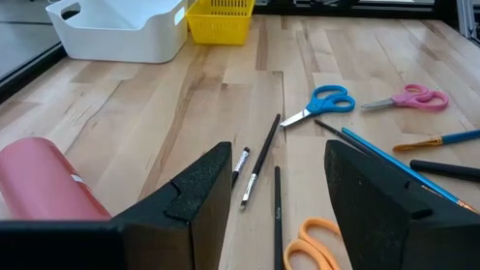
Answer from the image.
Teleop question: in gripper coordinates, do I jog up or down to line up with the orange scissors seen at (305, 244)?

down

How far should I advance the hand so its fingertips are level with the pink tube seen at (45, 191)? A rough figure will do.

8 centimetres

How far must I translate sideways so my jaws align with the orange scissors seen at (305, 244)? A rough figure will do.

right 3 centimetres

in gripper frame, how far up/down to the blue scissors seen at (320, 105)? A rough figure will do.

down 9 centimetres

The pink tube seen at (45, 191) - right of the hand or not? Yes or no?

no

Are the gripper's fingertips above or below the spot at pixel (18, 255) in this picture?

above

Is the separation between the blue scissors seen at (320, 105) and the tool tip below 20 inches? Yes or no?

yes

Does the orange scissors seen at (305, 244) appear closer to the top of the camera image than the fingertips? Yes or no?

no

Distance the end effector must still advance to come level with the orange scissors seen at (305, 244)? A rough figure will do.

9 centimetres

